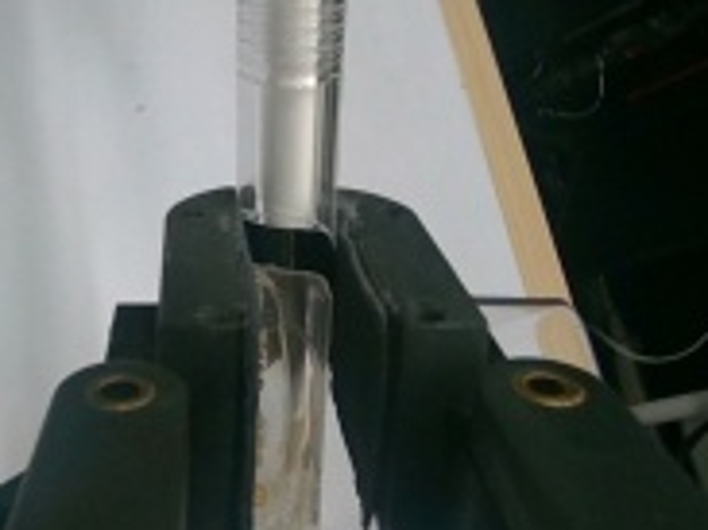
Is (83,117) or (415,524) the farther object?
(83,117)

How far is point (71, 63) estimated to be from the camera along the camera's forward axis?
0.245m

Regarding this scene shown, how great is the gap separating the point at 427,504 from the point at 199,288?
3.0 centimetres

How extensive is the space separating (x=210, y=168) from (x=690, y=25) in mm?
1668

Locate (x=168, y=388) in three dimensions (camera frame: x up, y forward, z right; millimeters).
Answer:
(-10, 70, -16)

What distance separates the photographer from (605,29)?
1609mm

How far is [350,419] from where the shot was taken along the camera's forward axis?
0.297ft

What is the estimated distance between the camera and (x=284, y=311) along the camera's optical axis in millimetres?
94

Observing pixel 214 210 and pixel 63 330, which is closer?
pixel 214 210

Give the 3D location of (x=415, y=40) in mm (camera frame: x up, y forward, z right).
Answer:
(113, 428, 29)

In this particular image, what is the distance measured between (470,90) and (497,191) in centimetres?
9.6

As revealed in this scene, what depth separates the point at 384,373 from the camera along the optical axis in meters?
0.080

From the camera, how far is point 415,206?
0.370 meters

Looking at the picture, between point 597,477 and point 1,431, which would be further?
point 1,431

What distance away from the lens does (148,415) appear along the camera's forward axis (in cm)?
6.6

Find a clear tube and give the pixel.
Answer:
(292, 114)

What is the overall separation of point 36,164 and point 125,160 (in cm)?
3.3

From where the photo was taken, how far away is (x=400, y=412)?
8.0cm
